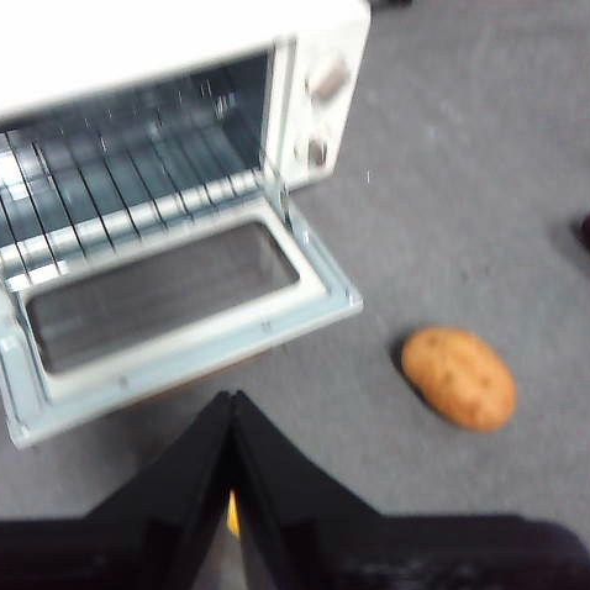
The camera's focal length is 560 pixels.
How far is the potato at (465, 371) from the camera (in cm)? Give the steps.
True size ≈ 6.4 cm
Endpoints: (431, 405), (490, 347)
Apparent size = sqrt((490 - 431)^2 + (405 - 347)^2) = 83 px
Depth = focal length * true size / apparent size = 560 * 6.4 / 83 = 43.2 cm
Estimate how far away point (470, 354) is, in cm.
43.0
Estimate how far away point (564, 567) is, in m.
0.051
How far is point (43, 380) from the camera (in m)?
0.425
